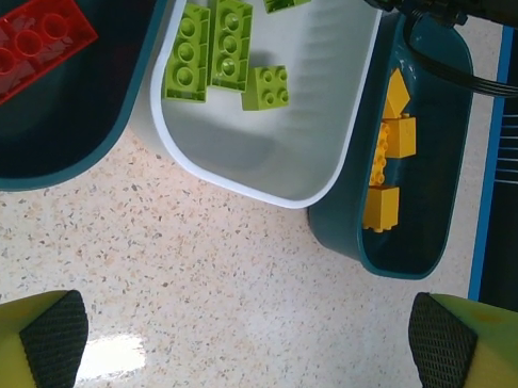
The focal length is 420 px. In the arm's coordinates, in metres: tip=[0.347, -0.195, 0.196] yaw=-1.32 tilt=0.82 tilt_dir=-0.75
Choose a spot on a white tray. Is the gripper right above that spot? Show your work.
White tray: at (295, 135)
Going straight down, the gripper lands at: (29, 206)
Error right in the image ≈ 0.193 m
Error up in the image ≈ 0.038 m
Image right, in the arm's axes = (cos(yaw), sin(yaw)) = (cos(-1.32), sin(-1.32)) = (0.248, -0.969)
Image up, in the arm's axes = (-sin(yaw), cos(yaw)) = (0.969, 0.248)
Move = error right * image right + error up * image up = 0.193 * (0.248, -0.969) + 0.038 * (0.969, 0.248) = (0.085, -0.178) m
New position = tip + move = (0.347, -0.195) + (0.085, -0.178) = (0.432, -0.373) m
Distance to move = sqrt(0.085^2 + (-0.178)^2) = 0.197 m
Lined up (within 0.02 m)? 0.197 >= 0.02, so no
